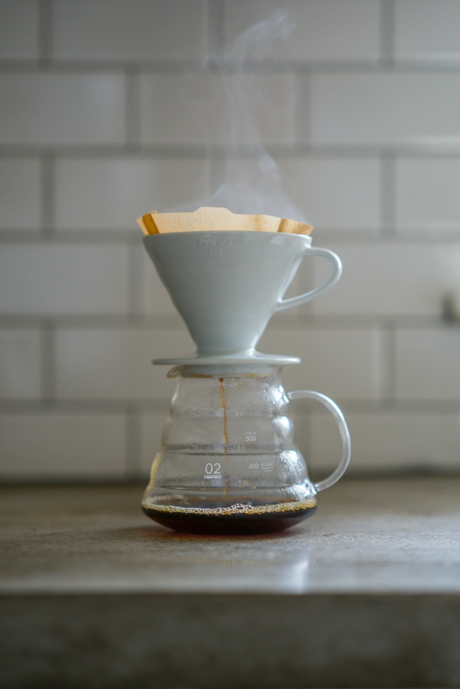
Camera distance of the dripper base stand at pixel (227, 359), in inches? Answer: The depth is 26.0 in.
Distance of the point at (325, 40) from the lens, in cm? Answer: Somewhere near 102.8 cm.
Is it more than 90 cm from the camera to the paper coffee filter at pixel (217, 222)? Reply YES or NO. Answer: NO
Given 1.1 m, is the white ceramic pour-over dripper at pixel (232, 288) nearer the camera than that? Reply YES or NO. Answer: YES
